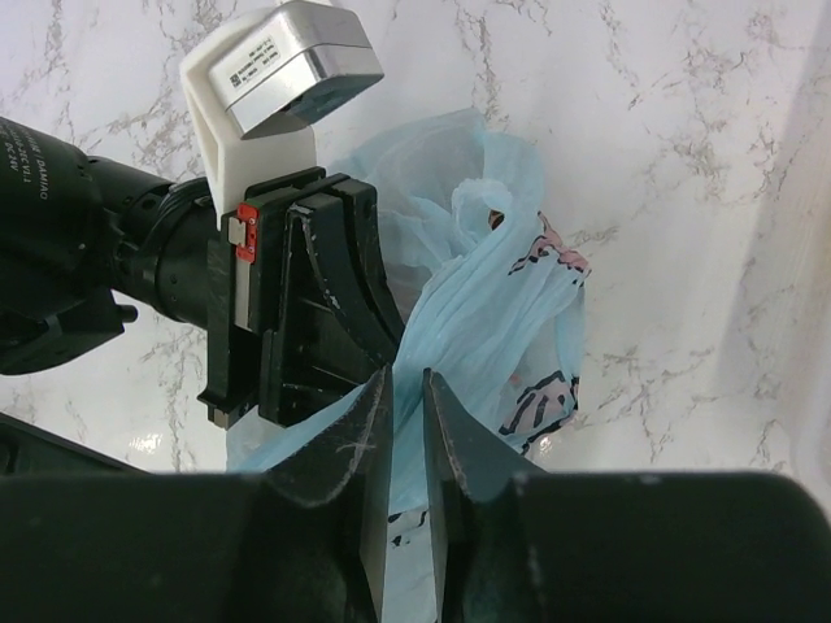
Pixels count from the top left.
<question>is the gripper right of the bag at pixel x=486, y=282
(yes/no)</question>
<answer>No.</answer>
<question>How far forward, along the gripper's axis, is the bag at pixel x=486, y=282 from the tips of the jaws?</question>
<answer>2.9 centimetres forward.</answer>
